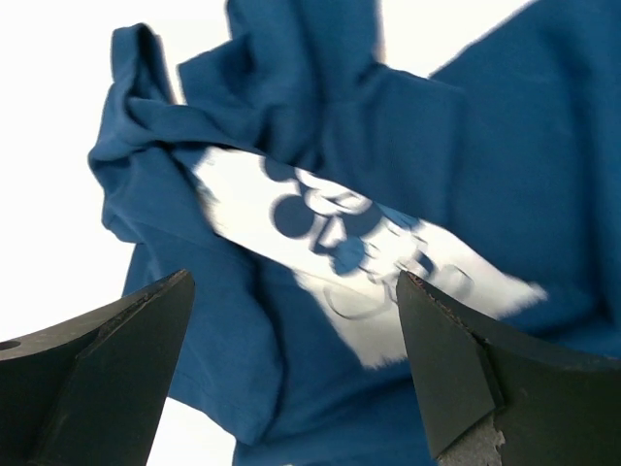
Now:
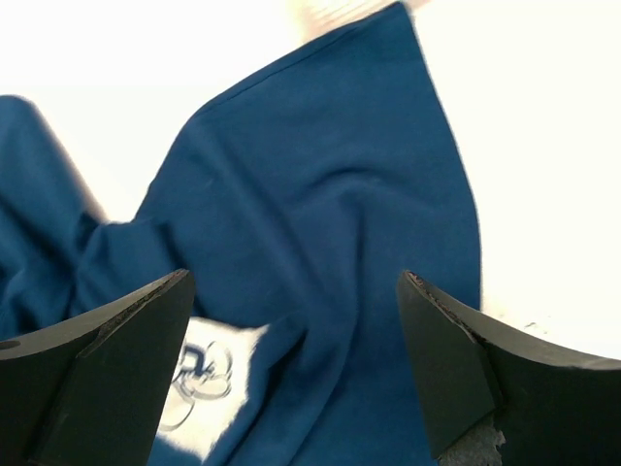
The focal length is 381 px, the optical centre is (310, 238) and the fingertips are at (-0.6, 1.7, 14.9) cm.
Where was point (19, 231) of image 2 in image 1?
[301, 39]
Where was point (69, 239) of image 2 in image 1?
[348, 69]
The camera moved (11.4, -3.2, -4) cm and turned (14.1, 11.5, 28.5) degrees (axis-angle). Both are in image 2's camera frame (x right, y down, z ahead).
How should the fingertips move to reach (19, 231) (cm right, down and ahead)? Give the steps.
Same point in image 1: (301, 39)
Lens distortion: small
Corrected for the turn = (301, 39) rotated by (-14.1, -11.5, -28.5) degrees = (161, 182)
Shift in x = 161 - 19 = 142 px
Pixels from centre = 161 - 310 = -149 px
Depth = (focal length · move right - pixels from centre · move ahead) / shift = (381 · 11.4 - (-149) · (-4)) / 142 = (4343.4 - 596) / 142 = 3747.4 / 142 = 26.4 cm
Right of the camera ≈ -20.5 cm
Down from the camera ≈ -0.5 cm
Offset = (right, down, depth) - fingertips = (-20.5, -0.5, 26.4) - (-0.6, 1.7, 14.9) = (-19.9, -2.2, 11.5) cm
Between the fingers? no
